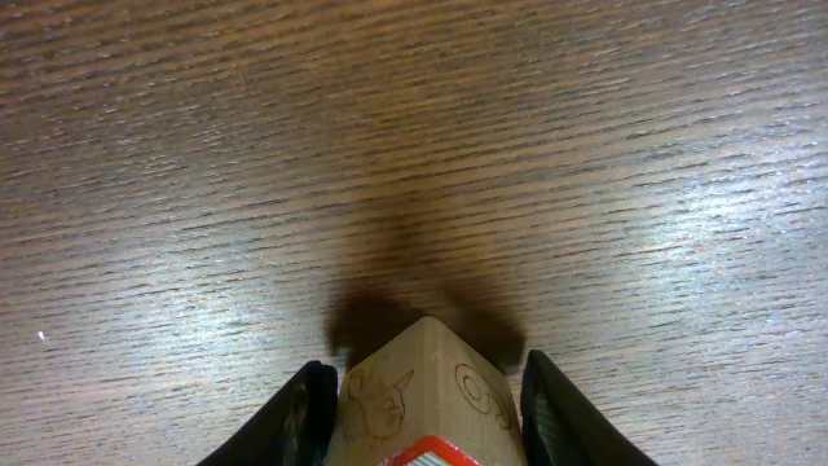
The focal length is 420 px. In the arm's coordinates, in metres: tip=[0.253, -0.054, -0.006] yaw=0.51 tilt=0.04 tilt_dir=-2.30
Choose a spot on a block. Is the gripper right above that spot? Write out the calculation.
Block: at (427, 405)
Where the gripper would land: (411, 362)
Offset right in the image ≈ 0.003 m
Offset up in the image ≈ 0.014 m, ignoring height (the point only appears below the landing spot because of the viewpoint)
Image right, in the arm's axes = (cos(yaw), sin(yaw)) = (cos(0.51), sin(0.51)) = (0.873, 0.488)
Image up, in the arm's axes = (-sin(yaw), cos(yaw)) = (-0.488, 0.873)
Move = offset right × image right + offset up × image up = 0.003 × (0.873, 0.488) + 0.014 × (-0.488, 0.873) = (-0.004, 0.014) m
Target = tip + move = (0.253, -0.054) + (-0.004, 0.014) = (0.249, -0.040) m
Length of the move = √((-0.004)² + 0.014²) = 0.015 m
Lined up (within 0.02 m)? 0.015 < 0.02, so yes
